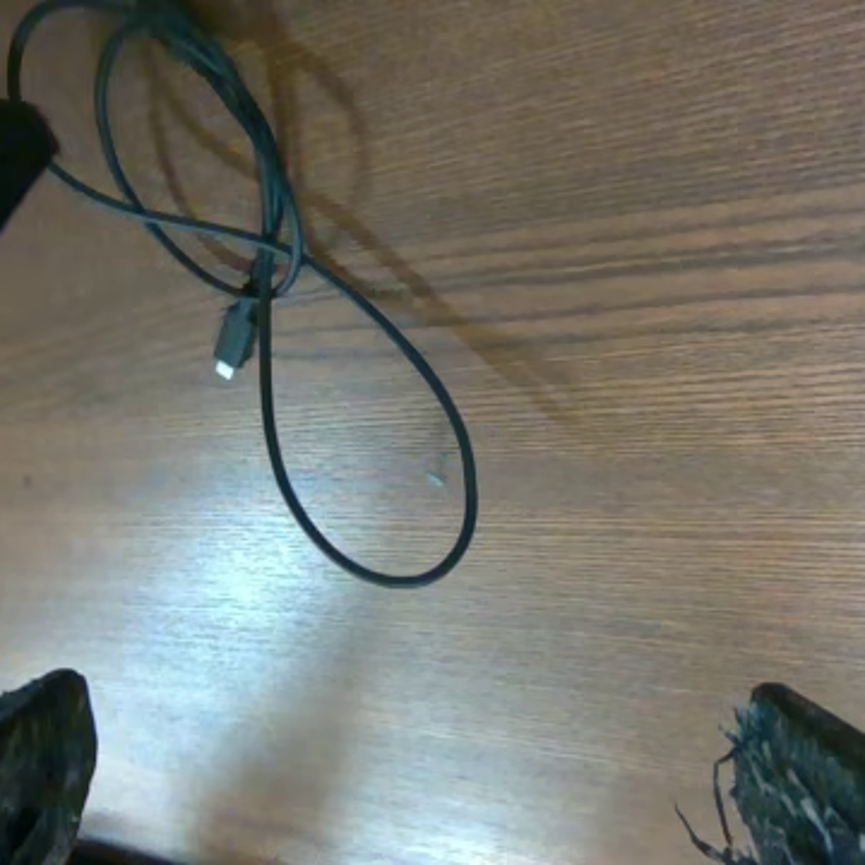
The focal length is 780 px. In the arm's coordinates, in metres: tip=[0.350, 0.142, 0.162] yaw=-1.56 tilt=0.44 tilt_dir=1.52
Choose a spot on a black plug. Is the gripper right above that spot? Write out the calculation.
Black plug: pixel (241, 320)
Going straight down, the gripper lands at: (663, 348)
Error right in the image ≈ -0.156 m
Error up in the image ≈ -0.008 m, ignoring height (the point only appears above the landing spot because of the viewpoint)
Image right, in the arm's axes = (cos(yaw), sin(yaw)) = (cos(-1.56), sin(-1.56)) = (0.011, -1.000)
Image up, in the arm's axes = (-sin(yaw), cos(yaw)) = (1.000, 0.011)
Move = error right * image right + error up * image up = -0.156 * (0.011, -1.000) + (-0.008) * (1.000, 0.011) = (-0.010, 0.156) m
Goal = tip + move = (0.350, 0.142) + (-0.010, 0.156) = (0.340, 0.298) m
Distance to move = sqrt((-0.010)^2 + 0.156^2) = 0.156 m
Lined up (within 0.02 m)? 0.156 >= 0.02, so no
